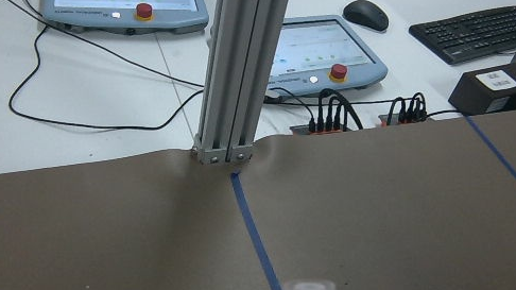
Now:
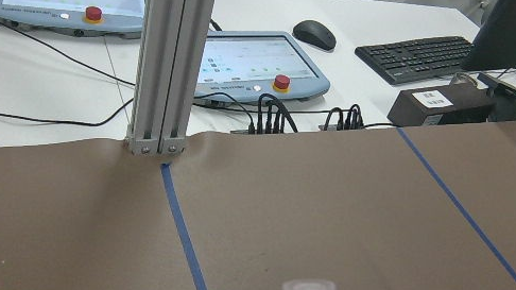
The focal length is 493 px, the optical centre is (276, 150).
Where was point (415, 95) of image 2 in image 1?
[479, 77]
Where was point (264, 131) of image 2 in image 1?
[325, 125]
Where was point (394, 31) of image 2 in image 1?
[448, 5]
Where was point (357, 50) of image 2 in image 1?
[411, 29]
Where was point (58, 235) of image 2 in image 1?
[138, 255]
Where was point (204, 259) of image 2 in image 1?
[283, 274]
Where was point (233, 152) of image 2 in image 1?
[300, 155]
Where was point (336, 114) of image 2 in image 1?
[398, 103]
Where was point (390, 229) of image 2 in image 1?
[468, 232]
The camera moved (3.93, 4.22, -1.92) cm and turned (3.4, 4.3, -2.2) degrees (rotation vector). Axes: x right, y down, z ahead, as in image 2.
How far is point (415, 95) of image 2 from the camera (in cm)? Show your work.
Match in image 1: (479, 77)
Lens distortion: small
Corrected for the turn = (479, 77) rotated by (-3.4, -4.3, 2.2) degrees = (438, 115)
Disparity in x = 438 − 415 = 23 px
Pixels from centre = 438 − 276 = 162 px
Depth = (focal length × move right − pixels from centre × move ahead) / disparity = (493 × 3.93 − 162 × (-1.92)) / 23 = (1937.49 − (-311.04)) / 23 = 2248.53 / 23 = 97.8 cm
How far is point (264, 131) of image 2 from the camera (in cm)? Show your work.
Match in image 1: (325, 125)
Lens distortion: small
Corrected for the turn = (325, 125) rotated by (-3.4, -4.3, 2.2) degrees = (288, 156)
Disparity in y = 156 − 131 = 25 px
Pixels from centre = 156 − 150 = 6 px
Depth = (focal length × move down − pixels from centre × move ahead) / disparity = (493 × 4.22 − 6 × (-1.92)) / 25 = (2080.46 − (-11.52)) / 25 = 2091.98 / 25 = 83.7 cm
